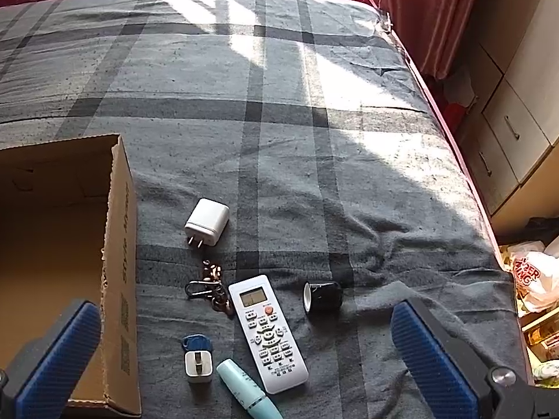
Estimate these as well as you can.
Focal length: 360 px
The white remote control has a width of 1.8 inches.
The white charger cube at (208, 218) has a width of 1.8 inches.
In this photo, of the brown cardboard box and the white remote control, the one closer to the camera is the white remote control.
The depth at the white charger cube at (208, 218) is 17.4 inches.
